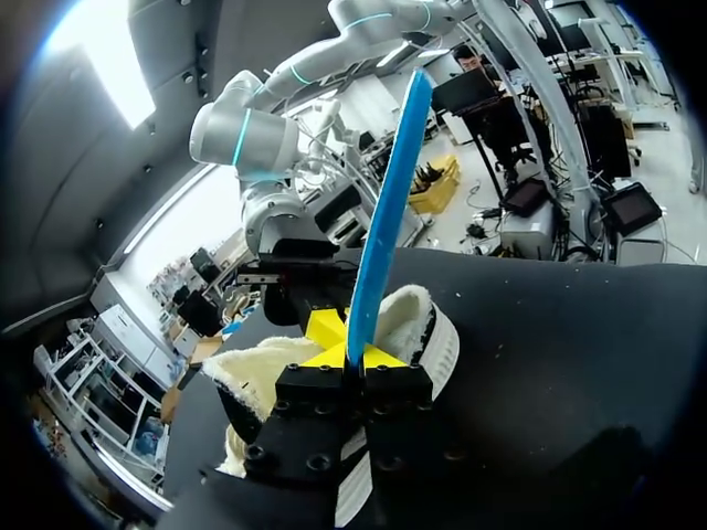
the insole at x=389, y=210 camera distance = 8.0 centimetres.
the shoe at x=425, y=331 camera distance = 14.8 centimetres.
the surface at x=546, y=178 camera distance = 71.2 centimetres.
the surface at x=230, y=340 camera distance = 52.9 centimetres.
